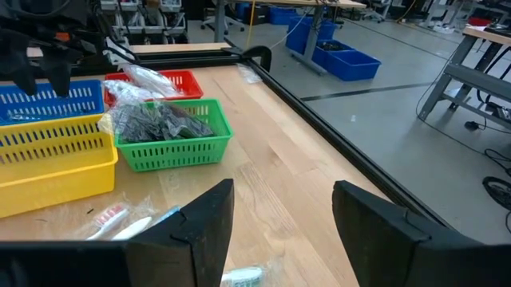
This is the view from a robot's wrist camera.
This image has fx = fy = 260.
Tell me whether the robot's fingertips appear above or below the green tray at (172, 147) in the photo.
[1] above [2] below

[2] below

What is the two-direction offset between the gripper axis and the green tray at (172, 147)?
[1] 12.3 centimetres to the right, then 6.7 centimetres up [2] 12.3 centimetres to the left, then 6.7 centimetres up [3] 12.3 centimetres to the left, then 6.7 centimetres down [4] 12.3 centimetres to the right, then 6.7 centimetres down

[3] 12.3 centimetres to the left, then 6.7 centimetres down

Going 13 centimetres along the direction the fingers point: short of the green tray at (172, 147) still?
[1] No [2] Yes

[2] Yes

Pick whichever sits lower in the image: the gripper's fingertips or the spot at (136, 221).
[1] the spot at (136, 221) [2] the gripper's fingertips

[1] the spot at (136, 221)

